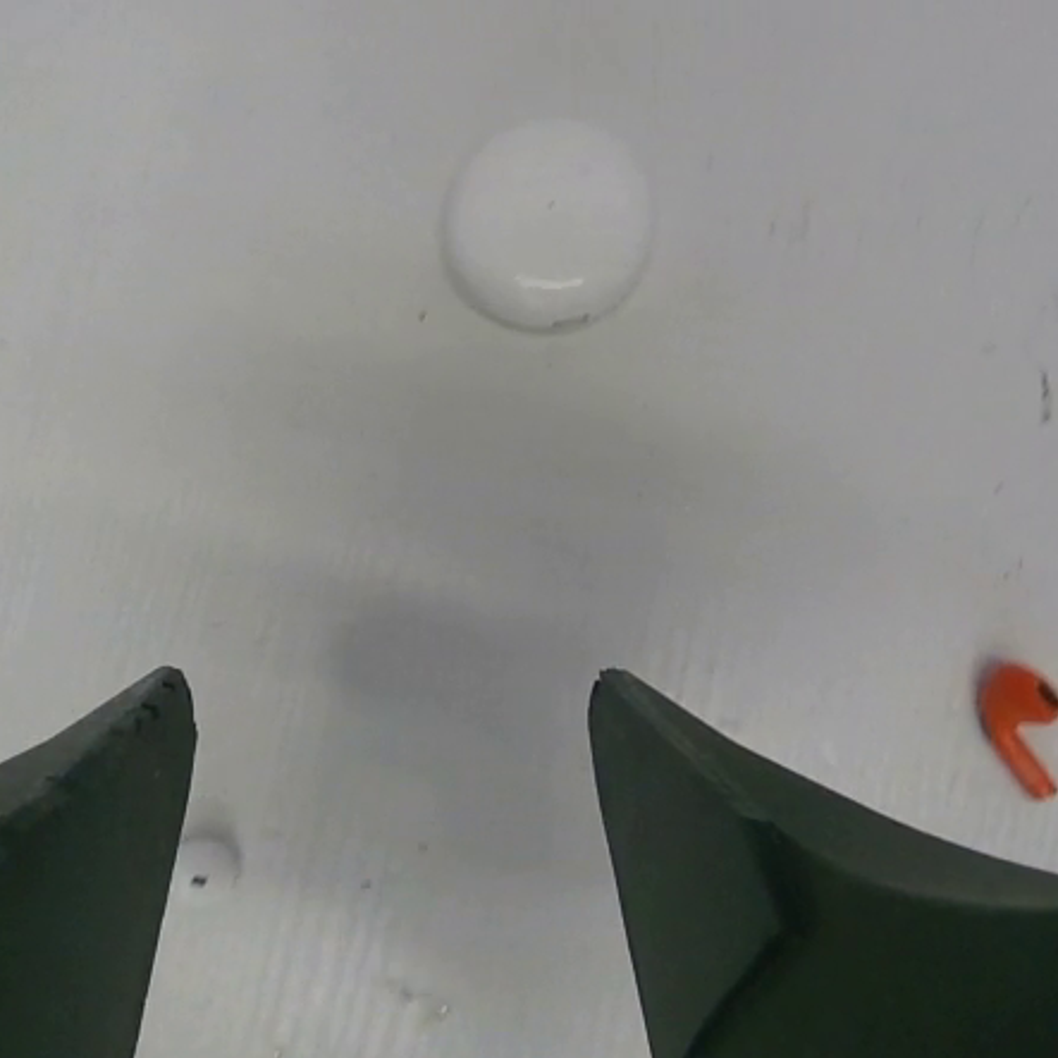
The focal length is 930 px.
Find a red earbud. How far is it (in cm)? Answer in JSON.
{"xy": [1016, 698], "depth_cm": 20.7}
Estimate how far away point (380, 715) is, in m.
0.231
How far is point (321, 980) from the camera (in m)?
0.229
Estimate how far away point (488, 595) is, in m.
0.229
